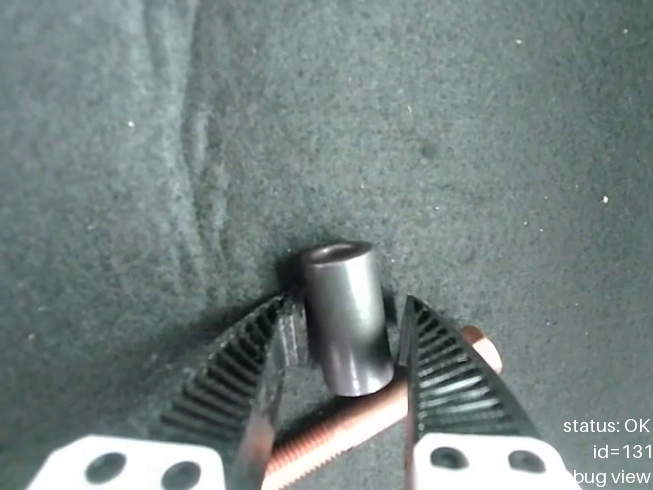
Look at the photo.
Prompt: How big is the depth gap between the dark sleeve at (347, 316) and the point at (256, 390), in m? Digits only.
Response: 0.025

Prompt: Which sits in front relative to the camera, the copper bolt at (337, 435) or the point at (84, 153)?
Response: point at (84, 153)

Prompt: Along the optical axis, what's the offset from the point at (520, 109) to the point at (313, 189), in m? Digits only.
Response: -0.021

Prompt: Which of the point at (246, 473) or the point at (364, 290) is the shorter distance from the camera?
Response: point at (246, 473)

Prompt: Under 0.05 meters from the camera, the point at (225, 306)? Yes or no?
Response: no

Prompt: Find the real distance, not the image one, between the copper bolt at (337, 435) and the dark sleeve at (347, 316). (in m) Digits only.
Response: 0.042

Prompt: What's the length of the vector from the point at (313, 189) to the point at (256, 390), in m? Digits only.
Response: 0.058

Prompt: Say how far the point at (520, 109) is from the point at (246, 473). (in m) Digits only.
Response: 0.133

